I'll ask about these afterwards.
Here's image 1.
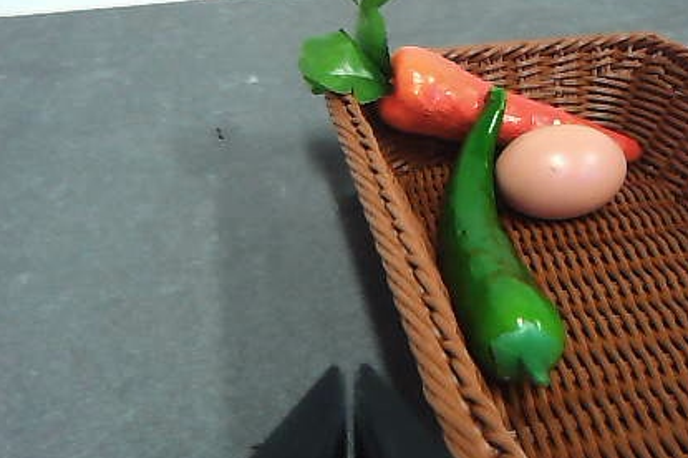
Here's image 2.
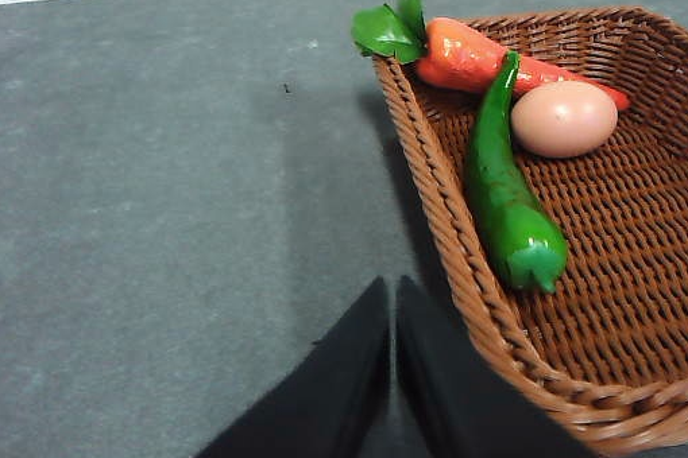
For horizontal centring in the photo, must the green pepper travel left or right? Left.
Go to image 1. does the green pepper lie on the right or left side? Right.
